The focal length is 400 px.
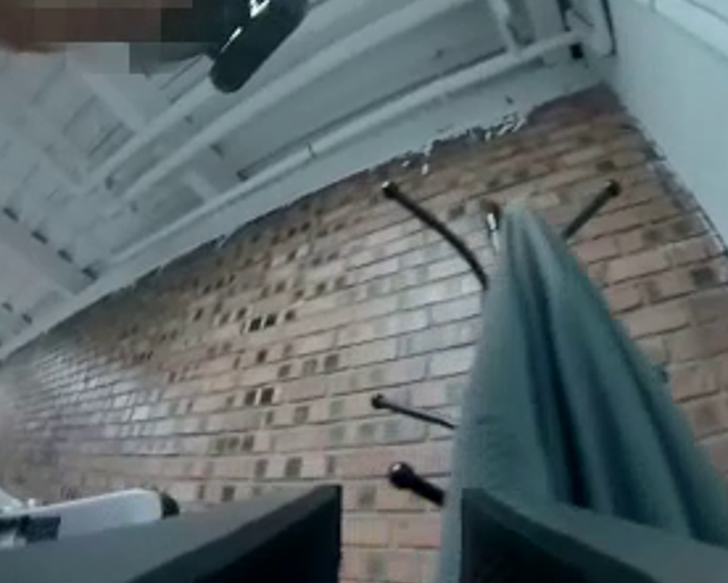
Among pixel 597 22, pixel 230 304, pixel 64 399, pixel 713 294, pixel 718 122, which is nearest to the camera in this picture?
pixel 718 122

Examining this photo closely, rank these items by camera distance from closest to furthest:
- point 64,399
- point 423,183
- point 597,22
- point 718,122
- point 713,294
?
point 718,122, point 713,294, point 597,22, point 423,183, point 64,399

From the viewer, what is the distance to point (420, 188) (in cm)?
114.5

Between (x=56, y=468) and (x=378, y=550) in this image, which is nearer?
(x=378, y=550)

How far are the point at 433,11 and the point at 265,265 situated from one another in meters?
0.988

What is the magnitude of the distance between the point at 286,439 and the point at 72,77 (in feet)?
6.536

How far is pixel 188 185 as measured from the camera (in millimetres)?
1853

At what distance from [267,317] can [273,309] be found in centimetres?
2.8

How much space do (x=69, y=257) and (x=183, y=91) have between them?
1905 millimetres

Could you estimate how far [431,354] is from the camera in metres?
0.792

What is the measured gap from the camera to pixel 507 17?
37.37 inches

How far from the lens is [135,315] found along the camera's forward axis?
1.750 meters

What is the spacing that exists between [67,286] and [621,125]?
3.526 metres

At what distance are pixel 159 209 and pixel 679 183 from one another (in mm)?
2186

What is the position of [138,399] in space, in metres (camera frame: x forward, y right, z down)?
(1.314, -0.805, 0.379)

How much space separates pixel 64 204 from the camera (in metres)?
2.299

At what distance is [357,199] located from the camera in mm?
1293

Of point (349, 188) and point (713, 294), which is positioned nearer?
point (713, 294)

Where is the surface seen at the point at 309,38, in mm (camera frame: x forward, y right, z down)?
(1221, -194, -851)

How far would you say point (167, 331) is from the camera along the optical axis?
4.842 ft

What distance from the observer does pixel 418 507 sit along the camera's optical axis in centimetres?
62.1

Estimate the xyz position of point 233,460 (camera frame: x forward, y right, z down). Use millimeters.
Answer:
(906, -318, 403)

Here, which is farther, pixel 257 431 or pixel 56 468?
pixel 56 468
